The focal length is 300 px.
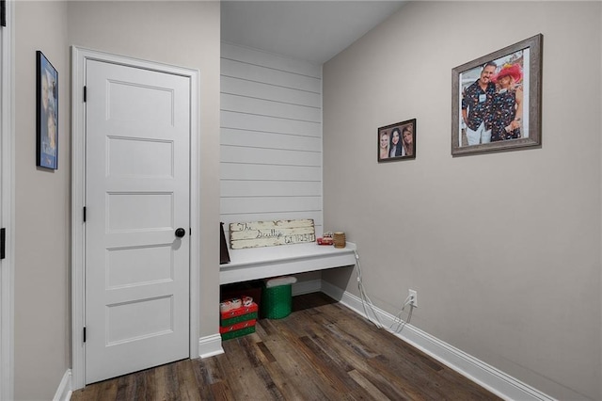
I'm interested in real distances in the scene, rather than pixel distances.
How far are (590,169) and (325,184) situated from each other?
2303mm

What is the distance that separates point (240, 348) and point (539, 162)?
90.7 inches

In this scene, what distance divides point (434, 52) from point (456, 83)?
344 millimetres

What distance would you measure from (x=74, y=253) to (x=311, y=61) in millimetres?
2927

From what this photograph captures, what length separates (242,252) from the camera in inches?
111

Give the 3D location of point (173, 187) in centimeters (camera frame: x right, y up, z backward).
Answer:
(-87, 9, -204)

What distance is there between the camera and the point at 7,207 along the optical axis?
3.51 ft

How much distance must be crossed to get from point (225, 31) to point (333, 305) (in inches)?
114

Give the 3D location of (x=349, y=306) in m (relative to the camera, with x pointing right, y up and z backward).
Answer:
(0.50, -1.09, -3.06)

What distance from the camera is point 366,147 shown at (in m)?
2.83

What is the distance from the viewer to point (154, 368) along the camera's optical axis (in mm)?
2008

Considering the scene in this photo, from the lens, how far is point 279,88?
3268 millimetres

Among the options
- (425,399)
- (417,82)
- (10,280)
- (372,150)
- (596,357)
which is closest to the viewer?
(10,280)

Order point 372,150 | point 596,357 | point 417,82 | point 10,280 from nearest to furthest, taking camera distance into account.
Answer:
point 10,280
point 596,357
point 417,82
point 372,150

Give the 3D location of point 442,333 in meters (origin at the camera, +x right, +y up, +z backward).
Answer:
(1.02, -0.96, -2.14)

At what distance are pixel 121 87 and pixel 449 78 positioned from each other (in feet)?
7.18

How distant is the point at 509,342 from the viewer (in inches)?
69.6

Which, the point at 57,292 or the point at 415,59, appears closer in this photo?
the point at 57,292

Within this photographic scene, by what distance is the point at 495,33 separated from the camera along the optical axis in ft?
5.91

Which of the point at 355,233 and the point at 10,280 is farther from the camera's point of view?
the point at 355,233

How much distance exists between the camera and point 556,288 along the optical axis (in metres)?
1.57

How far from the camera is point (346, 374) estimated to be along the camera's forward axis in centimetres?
196

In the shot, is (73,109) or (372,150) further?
(372,150)
